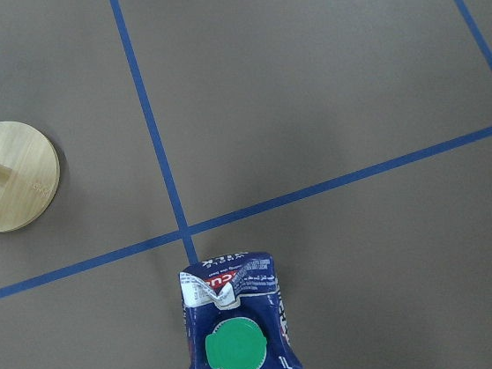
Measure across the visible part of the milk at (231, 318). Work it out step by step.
Actual size ~ 6.1 cm
Opposite edges: (185, 322), (285, 314)
Apparent size = sqrt((285 - 185)**2 + (322 - 314)**2) = 100 px
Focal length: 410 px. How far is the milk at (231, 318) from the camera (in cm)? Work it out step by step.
Distance from the camera = focal length * actual size / apparent size = 410 * 6.1 / 100 = 25.0 cm
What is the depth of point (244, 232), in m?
0.45
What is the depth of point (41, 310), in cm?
43.8
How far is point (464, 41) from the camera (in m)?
0.48
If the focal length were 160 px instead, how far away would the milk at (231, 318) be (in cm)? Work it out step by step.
Distance from the camera = focal length * actual size / apparent size = 160 * 6.1 / 100 = 9.8 cm
